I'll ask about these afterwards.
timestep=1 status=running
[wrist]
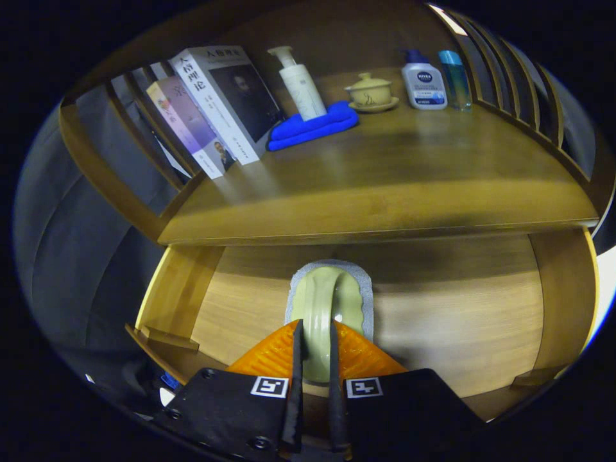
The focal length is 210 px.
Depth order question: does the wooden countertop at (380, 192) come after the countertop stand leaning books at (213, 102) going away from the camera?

no

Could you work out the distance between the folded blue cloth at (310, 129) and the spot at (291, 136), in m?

0.029 m

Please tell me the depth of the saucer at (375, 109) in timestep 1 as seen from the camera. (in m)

0.258 m

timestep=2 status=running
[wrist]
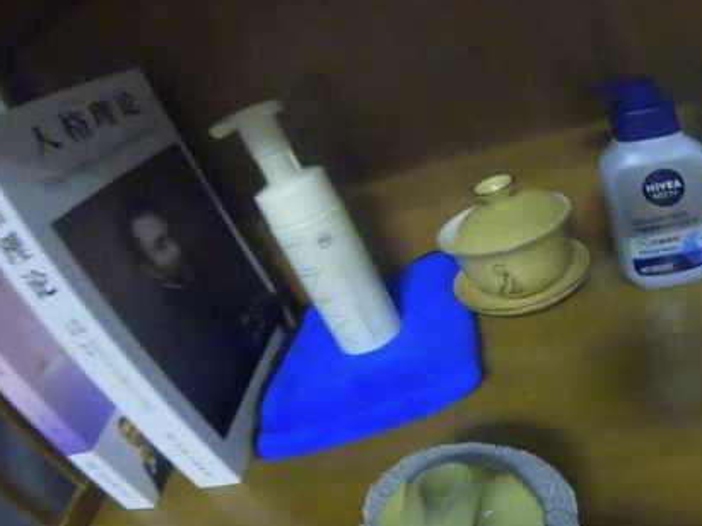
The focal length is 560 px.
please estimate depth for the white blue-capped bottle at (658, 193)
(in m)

0.255 m

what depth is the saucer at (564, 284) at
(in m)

0.301 m

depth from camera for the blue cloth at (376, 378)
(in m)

0.284 m

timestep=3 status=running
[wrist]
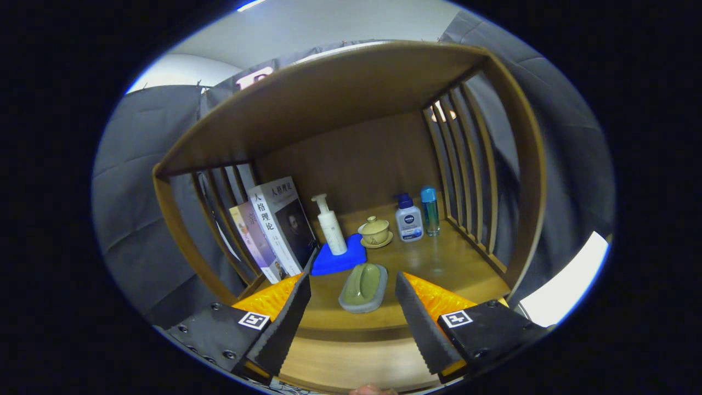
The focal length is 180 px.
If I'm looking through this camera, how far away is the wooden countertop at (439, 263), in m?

0.311 m

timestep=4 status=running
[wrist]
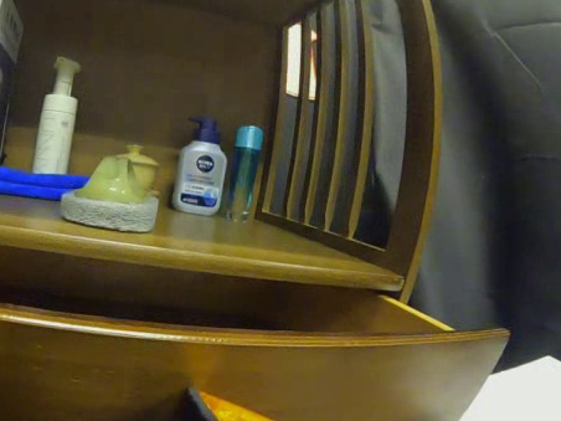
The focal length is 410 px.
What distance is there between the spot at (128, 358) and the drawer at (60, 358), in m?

0.024 m

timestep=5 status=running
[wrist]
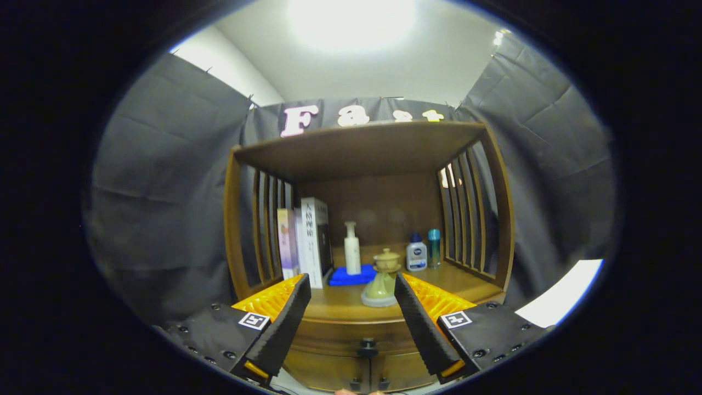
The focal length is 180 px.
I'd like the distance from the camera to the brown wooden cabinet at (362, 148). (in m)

0.376 m

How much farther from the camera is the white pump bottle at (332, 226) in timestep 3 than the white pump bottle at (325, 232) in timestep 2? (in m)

0.117 m

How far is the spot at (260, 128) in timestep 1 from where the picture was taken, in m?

0.283 m

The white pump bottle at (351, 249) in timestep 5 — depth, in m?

0.490 m

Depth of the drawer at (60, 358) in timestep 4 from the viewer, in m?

0.113 m

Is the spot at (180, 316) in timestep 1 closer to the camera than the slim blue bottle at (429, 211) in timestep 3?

yes

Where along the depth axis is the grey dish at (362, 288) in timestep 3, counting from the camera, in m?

0.258 m

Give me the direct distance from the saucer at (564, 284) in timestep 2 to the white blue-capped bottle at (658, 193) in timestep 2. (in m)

0.082 m

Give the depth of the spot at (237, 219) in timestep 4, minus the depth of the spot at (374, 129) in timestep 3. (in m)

0.093 m

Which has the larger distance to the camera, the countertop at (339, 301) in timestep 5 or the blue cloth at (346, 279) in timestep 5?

the blue cloth

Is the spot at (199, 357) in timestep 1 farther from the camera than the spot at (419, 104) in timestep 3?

no

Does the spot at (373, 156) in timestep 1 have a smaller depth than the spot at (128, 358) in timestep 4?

no

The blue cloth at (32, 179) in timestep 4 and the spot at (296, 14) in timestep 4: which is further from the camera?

the spot at (296, 14) in timestep 4

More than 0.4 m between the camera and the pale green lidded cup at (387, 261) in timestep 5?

yes

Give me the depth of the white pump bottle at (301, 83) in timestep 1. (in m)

0.237 m

